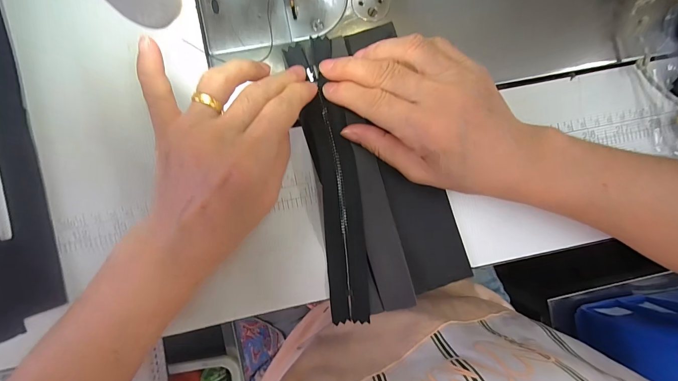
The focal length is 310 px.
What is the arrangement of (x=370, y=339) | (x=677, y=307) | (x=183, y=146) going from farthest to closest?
1. (x=677, y=307)
2. (x=370, y=339)
3. (x=183, y=146)

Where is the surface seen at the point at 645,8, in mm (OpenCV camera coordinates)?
(208, -124, 216)

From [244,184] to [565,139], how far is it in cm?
18.8

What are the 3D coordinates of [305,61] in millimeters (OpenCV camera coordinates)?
(-23, -87, 208)

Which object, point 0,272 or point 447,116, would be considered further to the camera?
point 0,272

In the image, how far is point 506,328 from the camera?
0.853 feet

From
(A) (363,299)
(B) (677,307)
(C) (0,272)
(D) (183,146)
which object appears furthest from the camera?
(B) (677,307)

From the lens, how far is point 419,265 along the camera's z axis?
0.21m

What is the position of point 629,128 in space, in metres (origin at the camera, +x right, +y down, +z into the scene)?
(0.209, -0.045, 0.230)

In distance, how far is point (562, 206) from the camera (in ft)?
0.62

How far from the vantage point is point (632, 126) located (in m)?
0.23

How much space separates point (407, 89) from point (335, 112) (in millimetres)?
54

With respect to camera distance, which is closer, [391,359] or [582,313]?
[391,359]

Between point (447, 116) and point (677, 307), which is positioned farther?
point (677, 307)

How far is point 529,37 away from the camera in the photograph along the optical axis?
1.130 feet

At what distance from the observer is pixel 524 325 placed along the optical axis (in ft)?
0.87

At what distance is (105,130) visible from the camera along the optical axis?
0.20 m

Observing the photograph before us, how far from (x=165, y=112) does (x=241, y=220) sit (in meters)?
0.07

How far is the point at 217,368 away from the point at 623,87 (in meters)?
0.92

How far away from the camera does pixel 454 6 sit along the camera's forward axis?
15.73 inches

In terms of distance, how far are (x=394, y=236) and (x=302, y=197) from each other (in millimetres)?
67

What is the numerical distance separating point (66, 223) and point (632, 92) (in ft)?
1.31

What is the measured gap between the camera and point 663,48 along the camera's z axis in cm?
22.8
